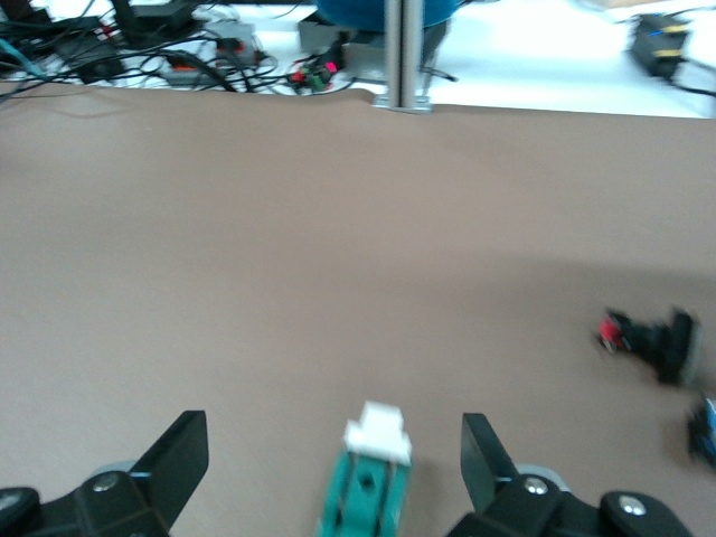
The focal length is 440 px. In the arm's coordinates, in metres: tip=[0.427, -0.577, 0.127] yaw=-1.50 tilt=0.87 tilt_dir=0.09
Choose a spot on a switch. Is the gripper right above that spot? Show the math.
Switch: at (366, 484)
Where the gripper would land: (349, 510)
Error right in the picture ≈ 0.009 m
Error up in the picture ≈ 0.013 m
Picture right, in the arm's axes = (cos(yaw), sin(yaw)) = (cos(-1.50), sin(-1.50)) = (0.071, -0.997)
Picture up, in the arm's axes = (-sin(yaw), cos(yaw)) = (0.997, 0.071)
Move = error right × picture right + error up × picture up = 0.009 × (0.071, -0.997) + 0.013 × (0.997, 0.071) = (0.014, -0.008) m
New position = tip + move = (0.427, -0.577) + (0.014, -0.008) = (0.441, -0.585) m
Distance to move = √(0.014² + (-0.008)²) = 0.016 m
Lined up (within 0.02 m)? 0.016 < 0.02, so yes
